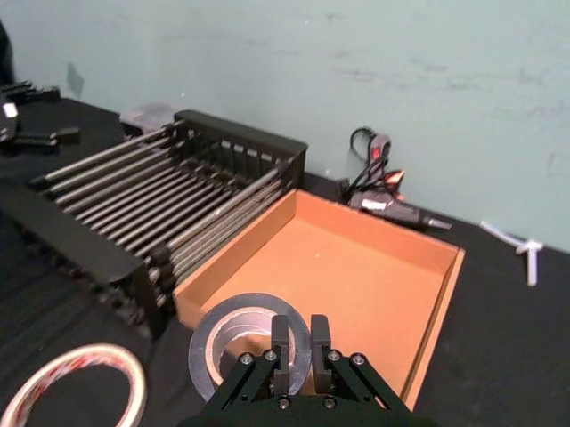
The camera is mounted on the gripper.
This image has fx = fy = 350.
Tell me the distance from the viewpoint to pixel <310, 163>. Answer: 54.6 cm
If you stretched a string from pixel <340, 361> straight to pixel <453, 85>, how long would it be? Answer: 35.0 cm
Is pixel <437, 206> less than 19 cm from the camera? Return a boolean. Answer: false
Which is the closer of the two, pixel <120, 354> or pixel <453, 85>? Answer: pixel <120, 354>
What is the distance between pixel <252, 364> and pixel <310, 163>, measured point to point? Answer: 42.5 cm
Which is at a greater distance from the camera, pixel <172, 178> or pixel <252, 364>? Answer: pixel <172, 178>
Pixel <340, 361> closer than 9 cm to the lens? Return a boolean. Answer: false
